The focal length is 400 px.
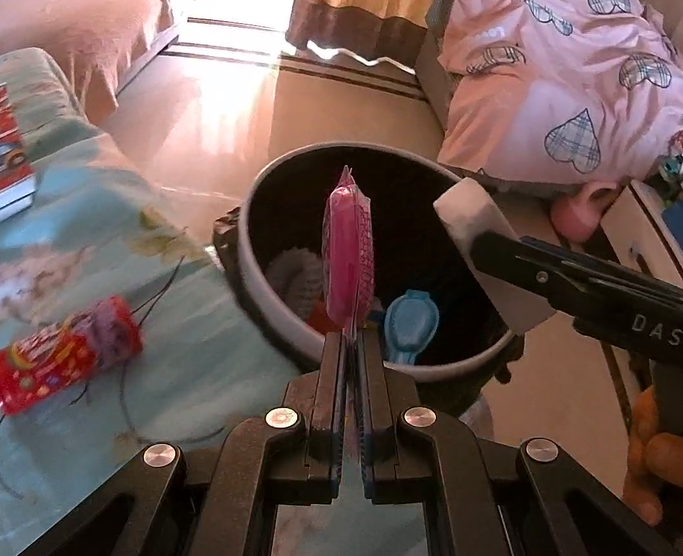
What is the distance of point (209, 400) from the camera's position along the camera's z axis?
18.2 cm

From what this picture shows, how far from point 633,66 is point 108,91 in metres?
1.531

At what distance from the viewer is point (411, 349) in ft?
1.040

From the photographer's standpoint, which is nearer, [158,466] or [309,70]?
[158,466]

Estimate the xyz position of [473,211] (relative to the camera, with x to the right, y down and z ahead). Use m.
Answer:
(0.059, -0.029, 0.168)

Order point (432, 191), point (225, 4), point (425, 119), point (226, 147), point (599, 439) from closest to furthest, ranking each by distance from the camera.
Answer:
1. point (432, 191)
2. point (599, 439)
3. point (226, 147)
4. point (425, 119)
5. point (225, 4)

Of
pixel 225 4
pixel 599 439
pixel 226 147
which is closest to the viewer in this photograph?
pixel 599 439

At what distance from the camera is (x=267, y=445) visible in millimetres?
74

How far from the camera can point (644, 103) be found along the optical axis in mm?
822

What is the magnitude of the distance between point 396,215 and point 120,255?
0.743 ft

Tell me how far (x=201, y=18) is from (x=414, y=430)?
88.96 inches

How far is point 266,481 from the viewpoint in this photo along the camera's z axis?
6.7 cm

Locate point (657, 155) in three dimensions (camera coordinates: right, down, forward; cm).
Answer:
(97.2, -34.6, 88.4)

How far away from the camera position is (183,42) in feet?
4.812

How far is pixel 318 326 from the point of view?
0.323 metres

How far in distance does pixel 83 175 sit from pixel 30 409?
0.171 metres

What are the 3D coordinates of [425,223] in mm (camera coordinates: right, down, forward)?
(72, -47, 335)

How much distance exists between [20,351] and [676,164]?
1404 millimetres

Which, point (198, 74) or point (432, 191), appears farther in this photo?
point (198, 74)

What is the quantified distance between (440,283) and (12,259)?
13.16 inches

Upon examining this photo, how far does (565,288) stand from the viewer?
132 mm

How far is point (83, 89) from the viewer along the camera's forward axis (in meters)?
0.732

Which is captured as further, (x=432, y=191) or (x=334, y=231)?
(x=432, y=191)
